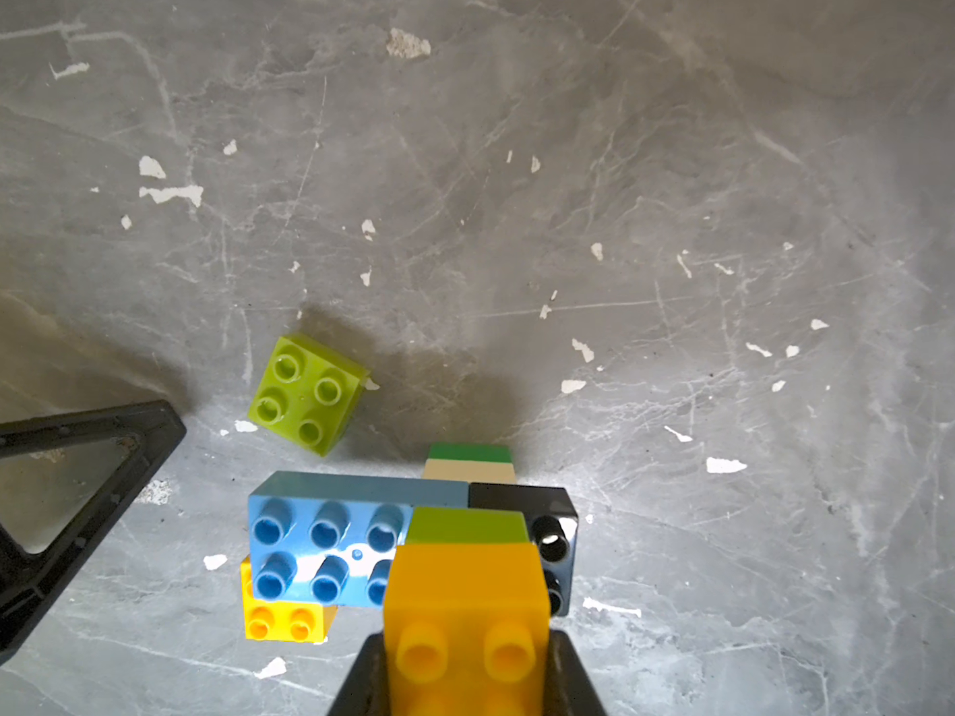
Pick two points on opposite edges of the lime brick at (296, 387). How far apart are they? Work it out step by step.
Actual size ≈ 3.4 cm
Opposite edges: (265, 372), (351, 414)
Size in pixels = sqrt((351 - 265)^2 + (414 - 372)^2) = 96 px
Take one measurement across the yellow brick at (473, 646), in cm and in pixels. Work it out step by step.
Actual size ≈ 3.0 cm
Opposite edges: (385, 646), (546, 646)
Size in pixels = 546 - 385 = 161 px
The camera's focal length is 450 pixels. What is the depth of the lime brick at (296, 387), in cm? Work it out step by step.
Depth = focal length * actual size / size in pixels = 450 * 3.4 / 96 = 15.9 cm
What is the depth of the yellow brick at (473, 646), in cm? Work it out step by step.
Depth = focal length * actual size / size in pixels = 450 * 3.0 / 161 = 8.4 cm
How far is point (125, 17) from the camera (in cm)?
16.0
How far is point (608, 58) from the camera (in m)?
0.162
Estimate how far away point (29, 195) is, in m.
0.171
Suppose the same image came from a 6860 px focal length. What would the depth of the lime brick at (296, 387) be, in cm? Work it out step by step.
Depth = focal length * actual size / size in pixels = 6860 * 3.4 / 96 = 243.0 cm
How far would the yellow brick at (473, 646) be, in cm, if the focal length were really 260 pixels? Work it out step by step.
Depth = focal length * actual size / size in pixels = 260 * 3.0 / 161 = 4.8 cm
